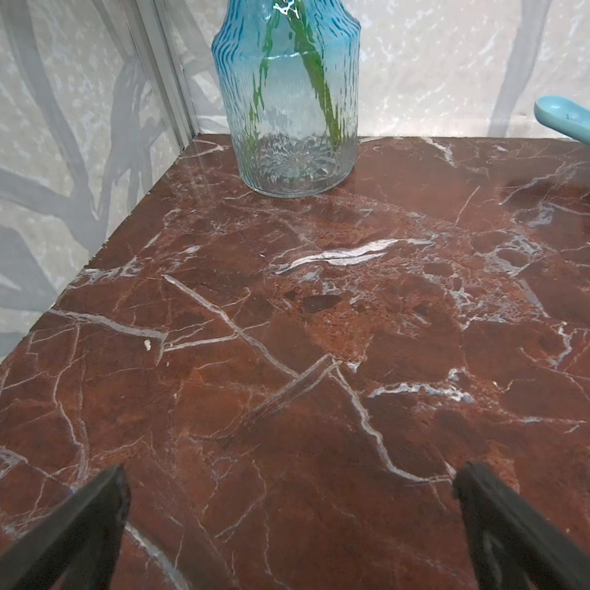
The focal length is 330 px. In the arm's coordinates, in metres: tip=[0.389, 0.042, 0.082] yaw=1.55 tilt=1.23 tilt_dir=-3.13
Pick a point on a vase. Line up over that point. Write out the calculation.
Vase: at (286, 45)
Where the gripper would land: (309, 533)
Gap right in the picture ≈ -0.002 m
Gap up in the picture ≈ 0.274 m
Picture right, in the arm's axes = (cos(yaw), sin(yaw)) = (cos(1.55), sin(1.55)) = (0.021, 1.000)
Picture up, in the arm's axes = (-sin(yaw), cos(yaw)) = (-1.000, 0.021)
Move = gap right · picture right + gap up · picture up = -0.002 · (0.021, 1.000) + 0.274 · (-1.000, 0.021) = (-0.274, 0.004) m
New position = tip + move = (0.389, 0.042) + (-0.274, 0.004) = (0.115, 0.046) m
Distance to move = √((-0.274)² + 0.004²) = 0.274 m
Already lined up (within 0.02 m)? 0.274 ≥ 0.02, so no
